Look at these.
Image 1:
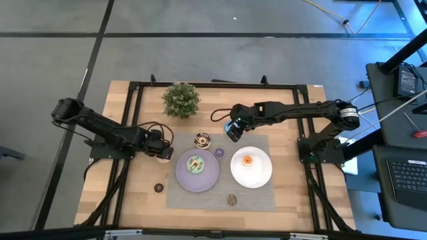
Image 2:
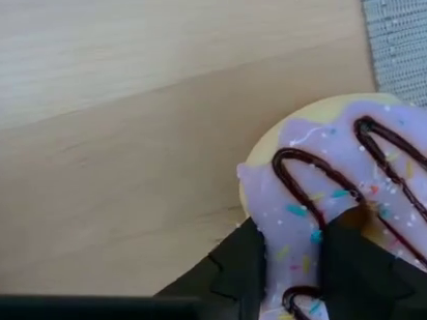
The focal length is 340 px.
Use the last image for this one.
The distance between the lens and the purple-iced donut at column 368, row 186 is eighty-seven millimetres.
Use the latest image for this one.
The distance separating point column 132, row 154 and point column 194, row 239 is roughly thirty-seven millimetres.
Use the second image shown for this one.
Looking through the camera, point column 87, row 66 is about one hundred nine millimetres away.
